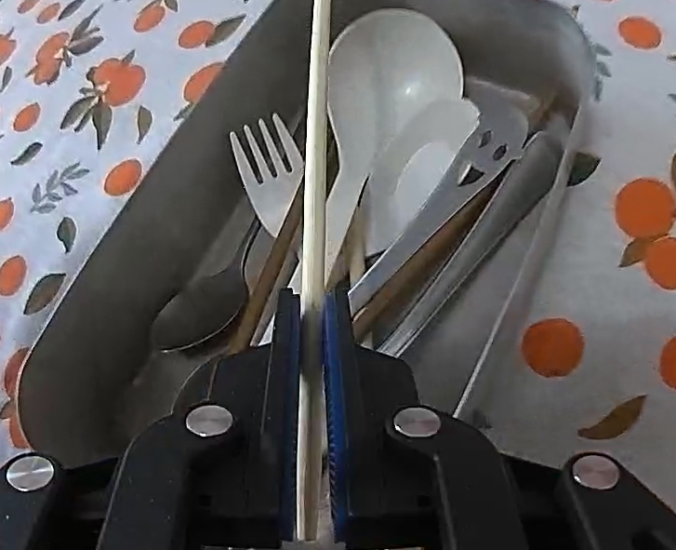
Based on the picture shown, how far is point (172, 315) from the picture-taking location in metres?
0.212

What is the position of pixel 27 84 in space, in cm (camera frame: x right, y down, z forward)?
(-19.6, -11.3, 30.7)

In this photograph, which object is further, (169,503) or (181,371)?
(181,371)

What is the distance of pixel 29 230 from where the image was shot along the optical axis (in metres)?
0.257

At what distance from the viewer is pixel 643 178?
0.645 feet

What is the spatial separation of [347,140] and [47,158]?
0.564ft

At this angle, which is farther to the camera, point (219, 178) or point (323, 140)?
point (219, 178)

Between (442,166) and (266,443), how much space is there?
0.138m

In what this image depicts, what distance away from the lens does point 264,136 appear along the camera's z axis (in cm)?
20.9

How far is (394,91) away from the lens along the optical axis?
0.696 feet

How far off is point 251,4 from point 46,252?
17.1 centimetres

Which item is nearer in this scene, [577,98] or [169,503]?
[169,503]

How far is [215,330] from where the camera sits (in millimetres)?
208

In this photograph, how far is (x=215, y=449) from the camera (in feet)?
0.262

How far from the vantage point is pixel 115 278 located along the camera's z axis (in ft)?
0.604

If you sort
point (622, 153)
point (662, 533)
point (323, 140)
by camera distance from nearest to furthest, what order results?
point (662, 533), point (323, 140), point (622, 153)

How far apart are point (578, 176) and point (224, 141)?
0.136 m

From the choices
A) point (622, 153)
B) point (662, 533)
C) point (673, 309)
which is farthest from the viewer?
point (622, 153)

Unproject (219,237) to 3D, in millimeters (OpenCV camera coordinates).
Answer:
(-47, -14, 226)

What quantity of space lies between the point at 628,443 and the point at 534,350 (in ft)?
0.153

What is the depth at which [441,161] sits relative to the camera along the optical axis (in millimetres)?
199

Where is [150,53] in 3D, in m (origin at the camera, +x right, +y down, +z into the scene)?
(-0.104, -0.120, 0.287)

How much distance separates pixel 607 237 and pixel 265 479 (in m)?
0.162
